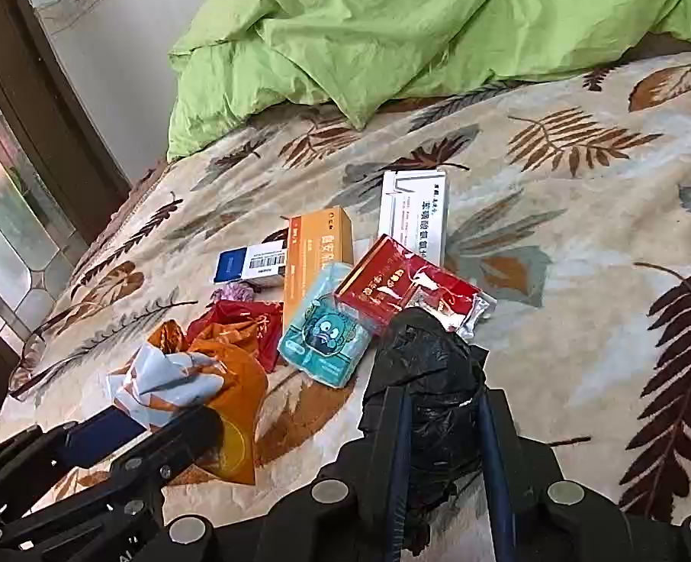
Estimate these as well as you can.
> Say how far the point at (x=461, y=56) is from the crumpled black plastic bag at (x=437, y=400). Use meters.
0.607 meters
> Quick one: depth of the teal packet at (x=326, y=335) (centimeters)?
31.0 centimeters
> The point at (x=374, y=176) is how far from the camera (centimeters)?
50.6 centimeters
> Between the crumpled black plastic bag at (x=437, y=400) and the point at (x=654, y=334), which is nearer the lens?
The crumpled black plastic bag at (x=437, y=400)
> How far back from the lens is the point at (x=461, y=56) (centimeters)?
59.8 centimeters
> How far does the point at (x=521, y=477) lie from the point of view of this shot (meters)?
0.082 meters
